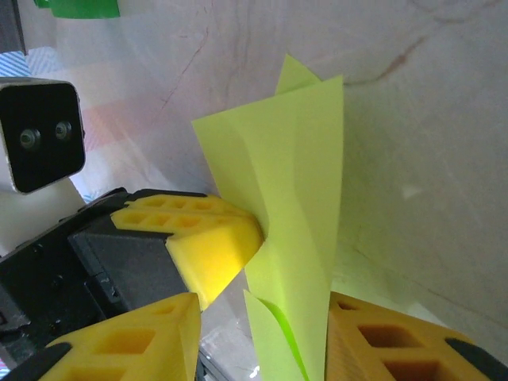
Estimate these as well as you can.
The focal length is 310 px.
Q1. Up or down in the image to point at the paper near (272, 150)?
A1. Up.

Q2. Approach-axis distance from fingertips to the paper near (272, 150), please. Give it in inches.
A2. 1.4 inches.

